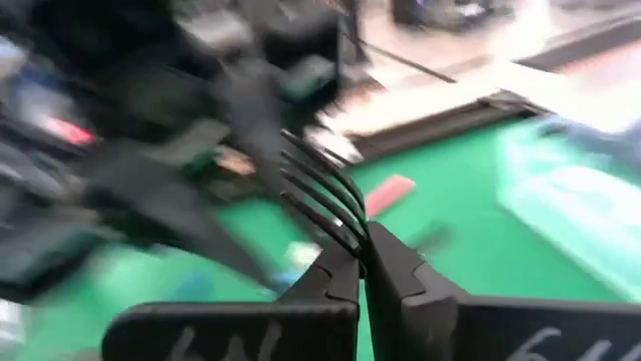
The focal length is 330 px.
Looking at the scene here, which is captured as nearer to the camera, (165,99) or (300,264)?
(165,99)

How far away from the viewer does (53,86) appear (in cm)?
12.3

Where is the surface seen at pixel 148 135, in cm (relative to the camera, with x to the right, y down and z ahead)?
(-7.4, -1.9, 13.5)

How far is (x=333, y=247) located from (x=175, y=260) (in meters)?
0.35

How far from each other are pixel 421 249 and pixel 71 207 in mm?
299

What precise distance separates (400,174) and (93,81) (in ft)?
1.24

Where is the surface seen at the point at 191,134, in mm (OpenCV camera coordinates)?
(-58, -20, 140)

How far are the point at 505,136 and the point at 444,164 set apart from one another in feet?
0.38

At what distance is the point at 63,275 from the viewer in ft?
0.46

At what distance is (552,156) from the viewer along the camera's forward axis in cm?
41.0

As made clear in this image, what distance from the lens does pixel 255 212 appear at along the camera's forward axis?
16.70 inches

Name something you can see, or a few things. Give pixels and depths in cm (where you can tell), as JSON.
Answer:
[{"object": "fork", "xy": [332, 206]}, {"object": "tines", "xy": [345, 246], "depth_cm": 8.5}]

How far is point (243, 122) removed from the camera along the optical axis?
0.14 metres

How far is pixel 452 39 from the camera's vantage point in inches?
123.33

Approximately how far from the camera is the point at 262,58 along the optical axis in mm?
156

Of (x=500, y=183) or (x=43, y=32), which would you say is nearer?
(x=43, y=32)

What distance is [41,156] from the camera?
0.379 ft

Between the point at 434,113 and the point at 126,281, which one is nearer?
the point at 126,281
